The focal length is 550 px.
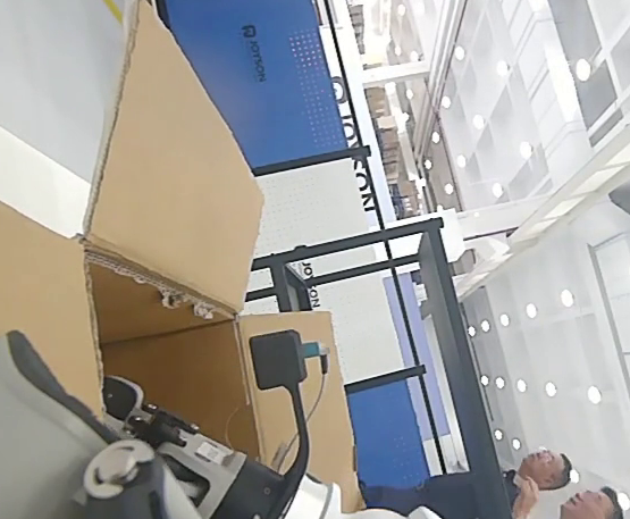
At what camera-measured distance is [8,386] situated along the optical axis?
0.330 feet

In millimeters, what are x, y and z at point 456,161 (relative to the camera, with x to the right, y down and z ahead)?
(1761, -1236, 6763)

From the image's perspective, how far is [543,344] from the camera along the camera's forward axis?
21.240 feet

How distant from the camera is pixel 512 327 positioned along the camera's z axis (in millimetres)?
6848

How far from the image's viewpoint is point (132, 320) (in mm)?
462

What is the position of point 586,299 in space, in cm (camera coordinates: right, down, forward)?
(305.5, 42.7, 573.4)

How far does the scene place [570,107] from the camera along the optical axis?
5186 millimetres

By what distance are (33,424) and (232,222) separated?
36.9cm

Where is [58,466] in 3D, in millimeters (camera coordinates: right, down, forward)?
(-41, 33, 94)

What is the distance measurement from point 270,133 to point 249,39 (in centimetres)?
58.5

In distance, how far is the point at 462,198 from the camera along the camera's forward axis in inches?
262.46

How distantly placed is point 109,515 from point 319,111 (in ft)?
10.473

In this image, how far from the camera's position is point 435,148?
6.930 meters

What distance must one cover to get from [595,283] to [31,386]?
633.3cm

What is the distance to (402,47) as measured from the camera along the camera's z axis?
6482 millimetres

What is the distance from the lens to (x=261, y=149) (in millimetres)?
3135

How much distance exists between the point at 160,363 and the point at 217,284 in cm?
11.5
